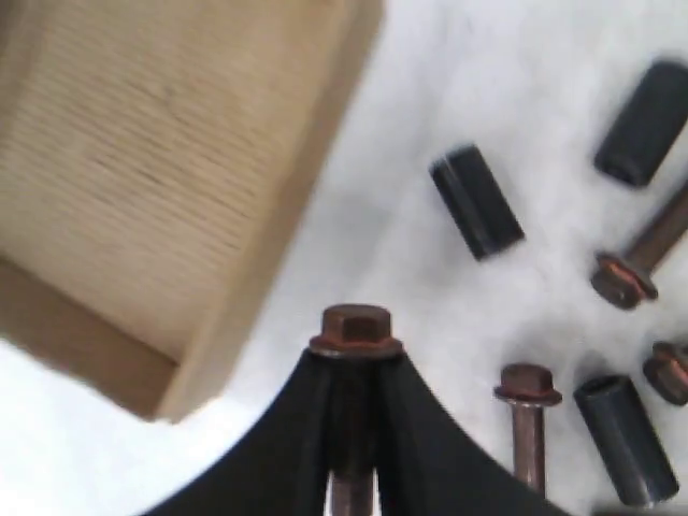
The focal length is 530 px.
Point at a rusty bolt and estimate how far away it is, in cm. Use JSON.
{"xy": [664, 370], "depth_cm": 15.9}
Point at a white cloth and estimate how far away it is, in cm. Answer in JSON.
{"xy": [527, 80], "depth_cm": 17.7}
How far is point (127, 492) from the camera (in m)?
0.211
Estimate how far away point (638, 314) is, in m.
0.174
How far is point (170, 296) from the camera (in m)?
0.206
